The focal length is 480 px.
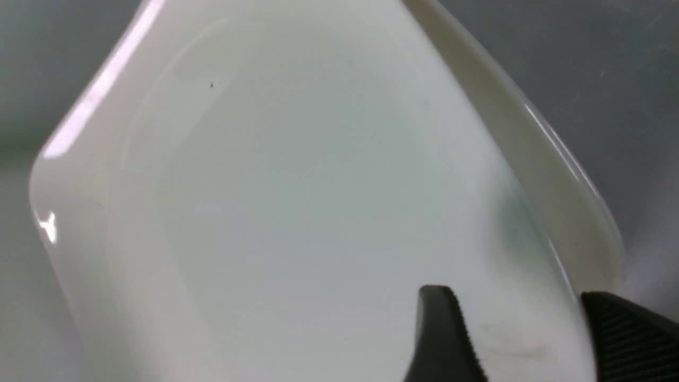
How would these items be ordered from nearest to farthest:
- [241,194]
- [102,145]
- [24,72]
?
1. [241,194]
2. [102,145]
3. [24,72]

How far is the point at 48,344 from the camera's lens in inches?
10.14

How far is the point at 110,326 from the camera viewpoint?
255mm

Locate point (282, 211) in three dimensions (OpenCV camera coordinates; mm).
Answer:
(-26, 7, 210)

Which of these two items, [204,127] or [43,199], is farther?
[43,199]

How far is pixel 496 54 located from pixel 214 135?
12.8cm

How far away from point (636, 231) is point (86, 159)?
258 millimetres

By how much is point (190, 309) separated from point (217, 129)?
0.089m

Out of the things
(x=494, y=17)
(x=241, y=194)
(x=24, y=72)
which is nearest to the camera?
(x=494, y=17)

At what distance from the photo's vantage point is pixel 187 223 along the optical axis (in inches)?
9.21

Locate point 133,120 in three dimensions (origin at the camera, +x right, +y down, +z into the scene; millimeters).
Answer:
(-103, -38, 239)

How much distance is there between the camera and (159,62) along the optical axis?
0.225 metres

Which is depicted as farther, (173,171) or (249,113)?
(173,171)

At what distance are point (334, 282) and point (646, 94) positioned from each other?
13.7 cm

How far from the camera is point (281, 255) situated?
0.693 ft

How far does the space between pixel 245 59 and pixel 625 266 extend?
0.572 ft

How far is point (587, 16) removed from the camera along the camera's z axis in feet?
0.586

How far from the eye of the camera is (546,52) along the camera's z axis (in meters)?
0.187

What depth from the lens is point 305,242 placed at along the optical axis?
0.206 meters

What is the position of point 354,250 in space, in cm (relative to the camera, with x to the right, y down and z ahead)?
(0.5, 2.2, 19.5)

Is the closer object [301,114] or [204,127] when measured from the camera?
[301,114]

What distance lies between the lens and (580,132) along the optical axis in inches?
7.33
